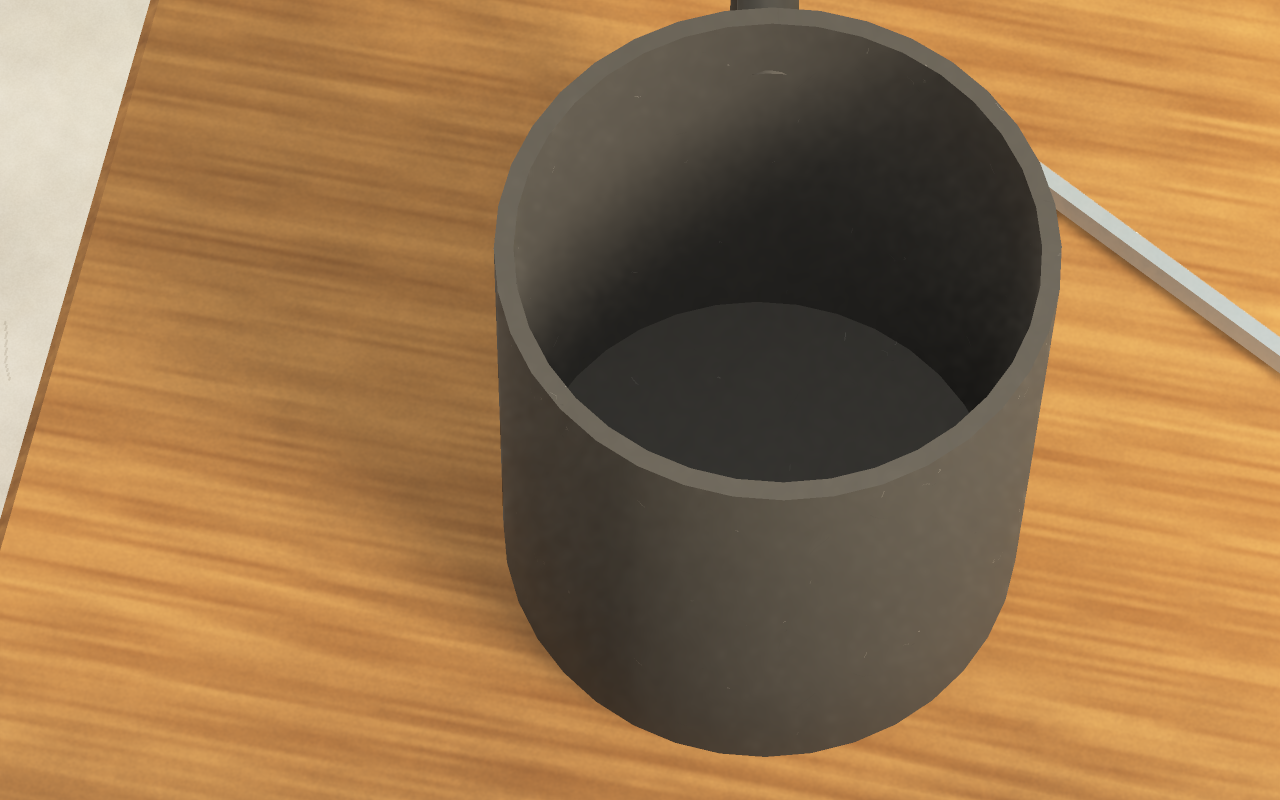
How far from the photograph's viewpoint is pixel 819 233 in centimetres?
84.8

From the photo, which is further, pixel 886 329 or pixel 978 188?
pixel 886 329

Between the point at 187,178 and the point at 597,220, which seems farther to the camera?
the point at 187,178

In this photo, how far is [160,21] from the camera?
902 mm

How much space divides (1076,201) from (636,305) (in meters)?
0.081

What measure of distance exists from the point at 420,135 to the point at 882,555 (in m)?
0.154

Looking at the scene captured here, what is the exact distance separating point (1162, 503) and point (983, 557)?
0.061 meters

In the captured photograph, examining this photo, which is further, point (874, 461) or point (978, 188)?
point (874, 461)

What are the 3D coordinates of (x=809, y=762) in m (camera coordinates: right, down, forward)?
(0.028, 0.060, 0.834)

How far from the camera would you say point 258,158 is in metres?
0.888

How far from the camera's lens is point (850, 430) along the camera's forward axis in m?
0.859

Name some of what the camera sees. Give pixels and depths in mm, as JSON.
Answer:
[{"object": "mug", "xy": [773, 336], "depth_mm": 868}]

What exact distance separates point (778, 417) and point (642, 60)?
0.300ft

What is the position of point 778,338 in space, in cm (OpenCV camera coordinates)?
(2.4, -1.1, 86.7)

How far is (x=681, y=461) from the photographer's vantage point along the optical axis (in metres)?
0.856

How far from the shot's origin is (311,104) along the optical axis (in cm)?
89.4

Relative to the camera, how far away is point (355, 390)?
34.12 inches

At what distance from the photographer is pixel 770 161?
0.829 meters
